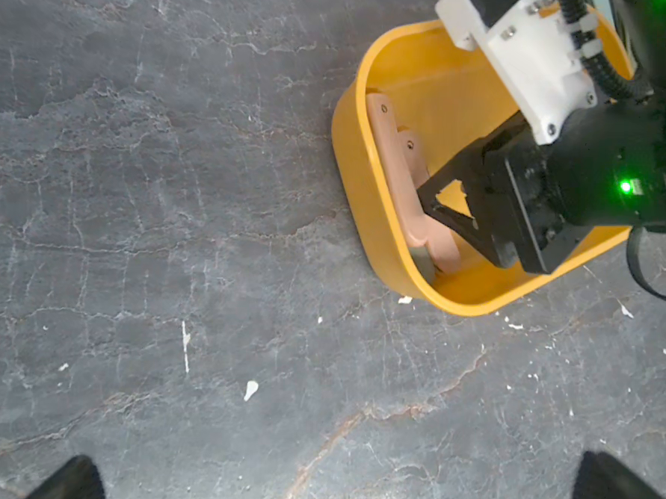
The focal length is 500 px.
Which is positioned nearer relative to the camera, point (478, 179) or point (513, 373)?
point (478, 179)

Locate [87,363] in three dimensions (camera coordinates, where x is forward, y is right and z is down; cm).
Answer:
(26.7, -12.6, 5.3)

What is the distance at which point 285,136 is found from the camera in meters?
0.319

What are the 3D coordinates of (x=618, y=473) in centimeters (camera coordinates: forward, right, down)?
(8.8, 4.8, 3.4)

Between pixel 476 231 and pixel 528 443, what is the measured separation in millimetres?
180

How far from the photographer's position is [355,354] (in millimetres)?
328

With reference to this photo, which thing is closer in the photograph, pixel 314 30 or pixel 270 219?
pixel 270 219

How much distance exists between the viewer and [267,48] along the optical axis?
0.318 meters

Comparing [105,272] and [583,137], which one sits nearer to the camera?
[583,137]

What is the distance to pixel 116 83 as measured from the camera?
28.0 centimetres

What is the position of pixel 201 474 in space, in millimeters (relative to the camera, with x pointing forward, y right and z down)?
(286, -71, 112)

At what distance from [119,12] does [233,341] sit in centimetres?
19.2

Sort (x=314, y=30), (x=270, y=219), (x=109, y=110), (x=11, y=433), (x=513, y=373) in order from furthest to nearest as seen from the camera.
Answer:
(x=513, y=373)
(x=314, y=30)
(x=270, y=219)
(x=109, y=110)
(x=11, y=433)

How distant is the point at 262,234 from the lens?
0.309 metres

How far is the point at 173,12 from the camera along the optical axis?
295 millimetres

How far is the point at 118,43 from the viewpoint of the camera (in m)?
0.282

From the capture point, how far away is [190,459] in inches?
11.20

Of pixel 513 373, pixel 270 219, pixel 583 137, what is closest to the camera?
pixel 583 137

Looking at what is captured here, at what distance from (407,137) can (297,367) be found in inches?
6.32

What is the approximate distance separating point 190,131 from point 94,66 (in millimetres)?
62

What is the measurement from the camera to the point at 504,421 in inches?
14.64

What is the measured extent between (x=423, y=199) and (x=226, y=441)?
0.176 m

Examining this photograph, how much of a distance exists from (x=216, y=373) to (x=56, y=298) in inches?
3.63
